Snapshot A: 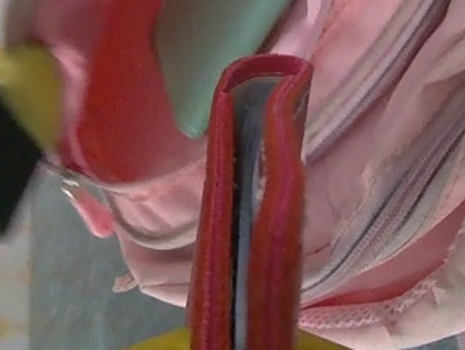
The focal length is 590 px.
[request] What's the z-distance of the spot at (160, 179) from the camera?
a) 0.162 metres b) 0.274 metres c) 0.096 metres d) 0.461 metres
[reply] b)
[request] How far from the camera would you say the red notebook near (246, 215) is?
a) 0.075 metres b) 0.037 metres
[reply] a)
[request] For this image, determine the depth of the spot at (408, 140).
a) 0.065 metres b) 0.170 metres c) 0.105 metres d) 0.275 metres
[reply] b)
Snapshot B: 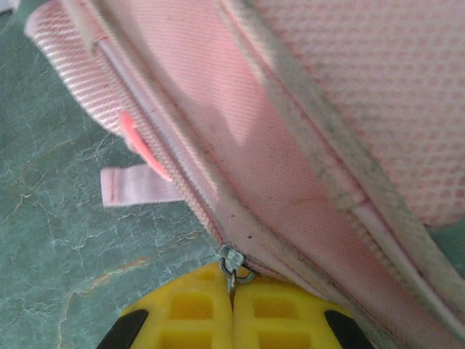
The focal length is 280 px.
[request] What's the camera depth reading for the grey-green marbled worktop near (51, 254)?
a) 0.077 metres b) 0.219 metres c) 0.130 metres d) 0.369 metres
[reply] b)
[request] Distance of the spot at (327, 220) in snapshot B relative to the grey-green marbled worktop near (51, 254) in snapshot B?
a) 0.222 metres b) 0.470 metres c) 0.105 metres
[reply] a)
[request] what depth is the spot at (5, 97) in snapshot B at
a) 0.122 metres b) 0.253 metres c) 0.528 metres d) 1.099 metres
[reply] b)
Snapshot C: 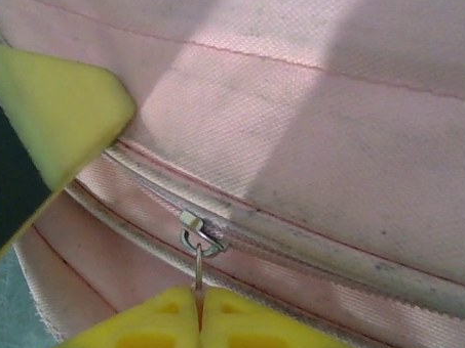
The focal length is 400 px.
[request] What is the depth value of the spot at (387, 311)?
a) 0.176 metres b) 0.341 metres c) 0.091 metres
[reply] c)
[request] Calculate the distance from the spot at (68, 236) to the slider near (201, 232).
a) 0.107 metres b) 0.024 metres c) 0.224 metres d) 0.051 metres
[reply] d)
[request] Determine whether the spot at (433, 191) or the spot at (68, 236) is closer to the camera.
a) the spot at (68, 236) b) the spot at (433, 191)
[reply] b)
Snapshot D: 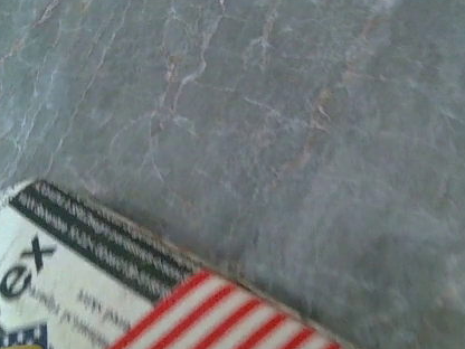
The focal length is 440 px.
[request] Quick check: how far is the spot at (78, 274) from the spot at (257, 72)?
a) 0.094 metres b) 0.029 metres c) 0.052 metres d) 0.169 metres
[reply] a)
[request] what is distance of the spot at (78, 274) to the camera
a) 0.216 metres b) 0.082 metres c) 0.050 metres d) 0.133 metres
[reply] d)
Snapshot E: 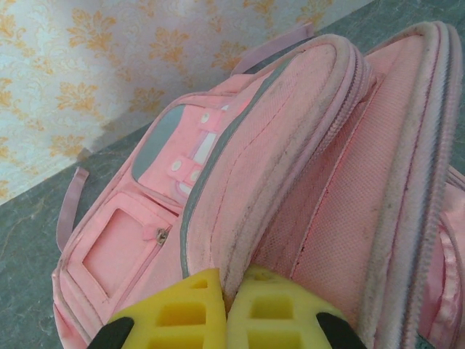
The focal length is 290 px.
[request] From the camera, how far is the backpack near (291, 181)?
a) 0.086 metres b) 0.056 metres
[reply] a)
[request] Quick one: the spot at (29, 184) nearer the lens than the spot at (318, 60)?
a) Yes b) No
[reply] b)
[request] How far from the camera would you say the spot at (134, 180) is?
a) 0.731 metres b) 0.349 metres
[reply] b)
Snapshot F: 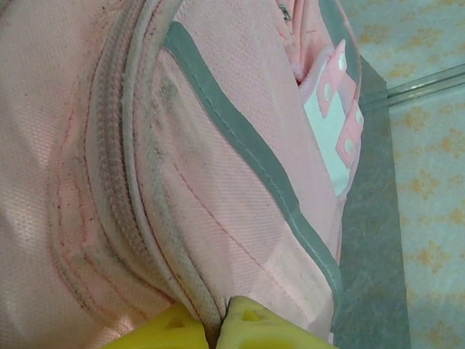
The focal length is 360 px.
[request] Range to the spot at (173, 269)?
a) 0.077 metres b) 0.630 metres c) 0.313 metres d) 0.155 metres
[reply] a)
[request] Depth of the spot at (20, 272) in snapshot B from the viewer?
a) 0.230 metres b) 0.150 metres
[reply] a)
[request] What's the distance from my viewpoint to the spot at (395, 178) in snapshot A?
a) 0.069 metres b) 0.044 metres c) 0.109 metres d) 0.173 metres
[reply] d)
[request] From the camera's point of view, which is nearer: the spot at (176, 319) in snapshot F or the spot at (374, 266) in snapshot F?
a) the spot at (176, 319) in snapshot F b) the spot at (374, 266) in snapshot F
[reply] a)
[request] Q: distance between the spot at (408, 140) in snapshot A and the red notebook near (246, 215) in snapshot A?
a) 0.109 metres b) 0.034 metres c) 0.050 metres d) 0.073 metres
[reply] a)
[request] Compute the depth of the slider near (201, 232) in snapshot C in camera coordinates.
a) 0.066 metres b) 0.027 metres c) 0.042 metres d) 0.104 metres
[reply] d)
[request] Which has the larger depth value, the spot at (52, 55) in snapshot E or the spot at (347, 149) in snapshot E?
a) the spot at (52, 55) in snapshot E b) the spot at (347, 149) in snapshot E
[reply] a)
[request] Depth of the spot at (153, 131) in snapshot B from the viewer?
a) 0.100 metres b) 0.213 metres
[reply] a)
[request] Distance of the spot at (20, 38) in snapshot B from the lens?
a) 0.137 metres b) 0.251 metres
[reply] b)
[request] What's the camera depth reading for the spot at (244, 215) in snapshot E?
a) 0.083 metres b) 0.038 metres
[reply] a)
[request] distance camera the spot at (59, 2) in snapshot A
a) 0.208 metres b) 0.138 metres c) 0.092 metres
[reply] a)
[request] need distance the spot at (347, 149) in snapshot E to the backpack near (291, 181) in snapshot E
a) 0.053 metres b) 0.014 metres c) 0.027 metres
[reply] c)
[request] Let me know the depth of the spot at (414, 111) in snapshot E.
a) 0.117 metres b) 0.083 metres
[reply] b)
